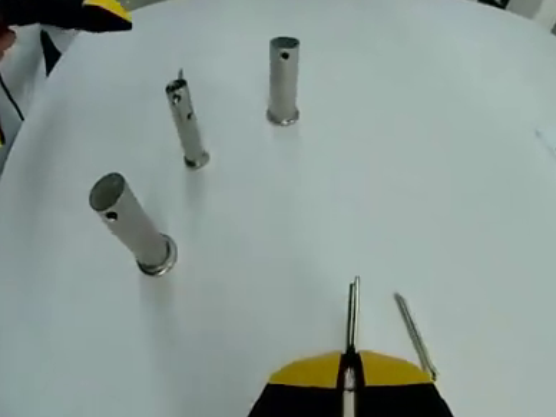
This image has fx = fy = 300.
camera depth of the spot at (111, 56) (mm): 316
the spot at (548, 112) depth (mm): 259
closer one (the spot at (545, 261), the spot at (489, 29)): spot at (545, 261)
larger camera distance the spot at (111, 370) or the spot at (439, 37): spot at (439, 37)
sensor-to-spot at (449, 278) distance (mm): 157
